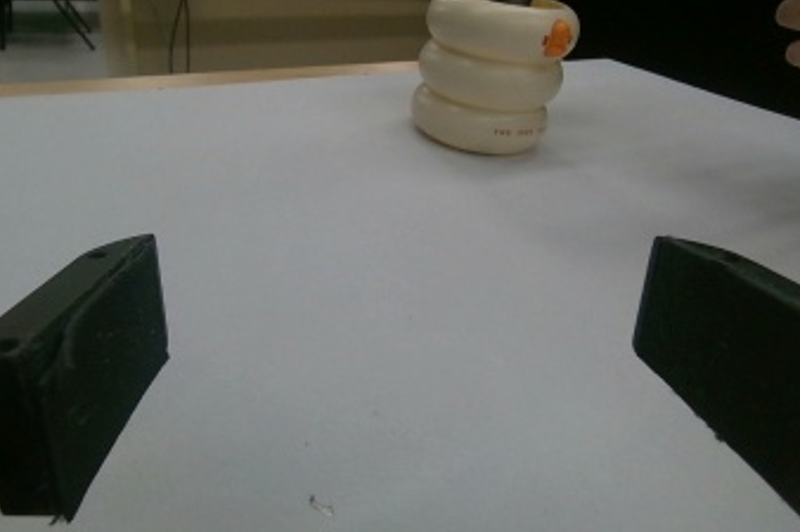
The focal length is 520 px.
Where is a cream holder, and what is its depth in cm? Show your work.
Pixel: (498, 48)
Edges: (480, 153), (506, 6)
Size in pixels = sqrt((506 - 480)**2 + (153 - 6)**2) = 149 px
Actual size ~ 9.4 cm
Depth = focal length * actual size / size in pixels = 520 * 9.4 / 149 = 32.8 cm
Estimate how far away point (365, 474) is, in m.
0.156
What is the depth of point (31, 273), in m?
0.214
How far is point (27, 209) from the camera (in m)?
0.253
